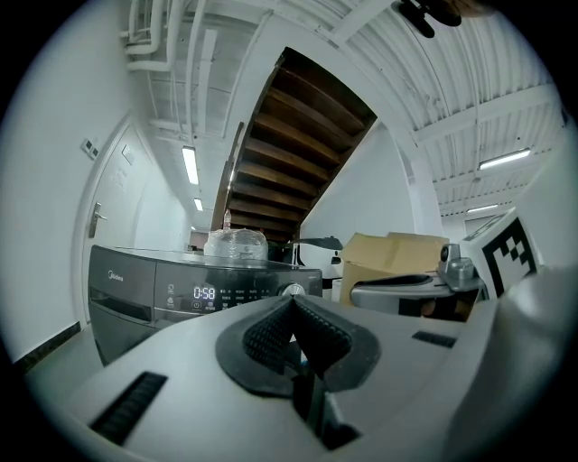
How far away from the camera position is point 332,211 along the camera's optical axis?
1.820 metres

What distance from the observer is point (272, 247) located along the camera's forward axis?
2021 millimetres

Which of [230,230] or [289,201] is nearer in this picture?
[230,230]

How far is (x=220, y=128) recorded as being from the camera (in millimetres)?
1534

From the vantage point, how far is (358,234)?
91.8 centimetres

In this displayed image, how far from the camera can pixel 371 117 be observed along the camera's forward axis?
1208 mm

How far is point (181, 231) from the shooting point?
3575 mm

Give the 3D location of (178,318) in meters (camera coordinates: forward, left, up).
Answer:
(0.179, 0.202, -0.162)

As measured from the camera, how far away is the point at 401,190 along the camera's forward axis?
3.583 ft

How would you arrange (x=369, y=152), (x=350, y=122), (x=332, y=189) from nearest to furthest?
(x=350, y=122) → (x=369, y=152) → (x=332, y=189)

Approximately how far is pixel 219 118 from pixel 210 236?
1599mm

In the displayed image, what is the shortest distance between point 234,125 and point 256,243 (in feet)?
4.772

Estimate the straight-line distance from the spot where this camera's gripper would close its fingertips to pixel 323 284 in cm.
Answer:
119.3

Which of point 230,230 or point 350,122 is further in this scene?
point 350,122

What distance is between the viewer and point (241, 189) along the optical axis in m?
1.615

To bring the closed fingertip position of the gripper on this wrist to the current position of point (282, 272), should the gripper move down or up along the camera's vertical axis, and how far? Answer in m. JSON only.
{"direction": "down", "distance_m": 0.046}

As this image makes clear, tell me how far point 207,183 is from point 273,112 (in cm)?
264.8

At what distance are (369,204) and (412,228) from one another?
52.1 cm

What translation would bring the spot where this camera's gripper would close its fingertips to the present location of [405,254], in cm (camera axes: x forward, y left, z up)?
(46.5, -59.1, -7.8)

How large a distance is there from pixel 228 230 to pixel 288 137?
110.8cm

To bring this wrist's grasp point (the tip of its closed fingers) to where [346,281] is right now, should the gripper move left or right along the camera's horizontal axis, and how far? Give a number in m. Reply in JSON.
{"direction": "right", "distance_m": 0.352}

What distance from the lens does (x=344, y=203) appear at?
1671mm

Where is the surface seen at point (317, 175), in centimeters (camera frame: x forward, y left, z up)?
(169.3, -35.8, 69.7)

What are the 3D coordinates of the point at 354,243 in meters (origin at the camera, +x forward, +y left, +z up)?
(0.860, -0.432, -0.097)

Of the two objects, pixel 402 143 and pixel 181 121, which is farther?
pixel 402 143

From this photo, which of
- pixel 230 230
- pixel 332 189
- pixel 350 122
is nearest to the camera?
pixel 230 230

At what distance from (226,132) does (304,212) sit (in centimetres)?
164.3
